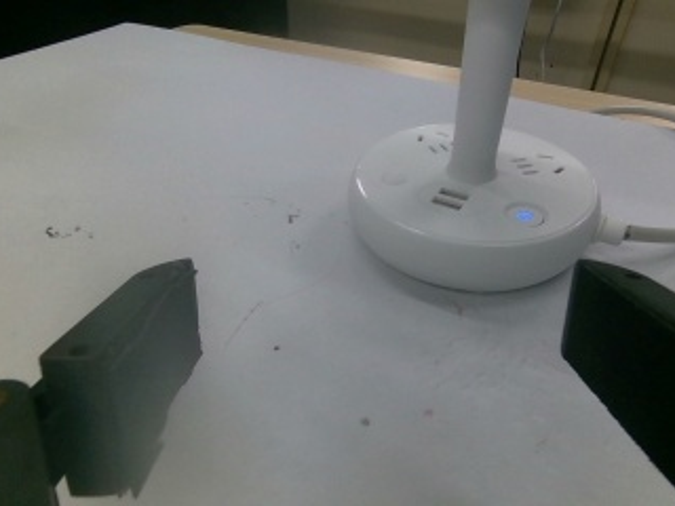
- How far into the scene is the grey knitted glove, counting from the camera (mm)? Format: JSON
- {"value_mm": null}
- Depth to the lit blue button, please. Answer in mm. Format: JSON
- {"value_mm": 192}
- Measure point <309, 403> to point <167, 205>, straight line. Answer in mm. Format: JSON
- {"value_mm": 157}
